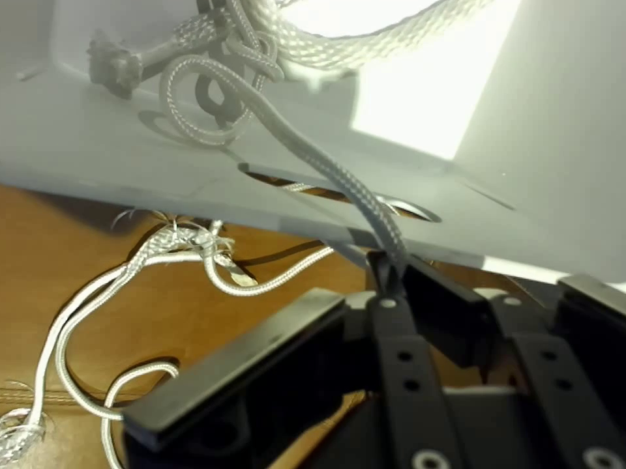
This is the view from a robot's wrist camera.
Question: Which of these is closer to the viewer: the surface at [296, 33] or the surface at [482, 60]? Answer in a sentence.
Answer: The closer one is the surface at [296, 33].

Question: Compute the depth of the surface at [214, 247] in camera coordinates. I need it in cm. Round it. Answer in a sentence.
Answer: It's about 33 cm away.

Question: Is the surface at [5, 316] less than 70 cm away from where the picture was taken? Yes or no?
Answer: Yes

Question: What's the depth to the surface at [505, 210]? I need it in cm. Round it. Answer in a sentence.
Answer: It's about 30 cm away.

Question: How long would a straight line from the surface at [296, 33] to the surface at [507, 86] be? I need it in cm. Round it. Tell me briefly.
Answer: approx 15 cm

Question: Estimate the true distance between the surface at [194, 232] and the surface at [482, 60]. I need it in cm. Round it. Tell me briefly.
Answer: Best guess: 23 cm.

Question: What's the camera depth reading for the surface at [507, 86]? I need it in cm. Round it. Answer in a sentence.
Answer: That's 32 cm.

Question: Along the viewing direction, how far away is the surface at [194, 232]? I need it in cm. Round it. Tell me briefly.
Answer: Roughly 32 cm.

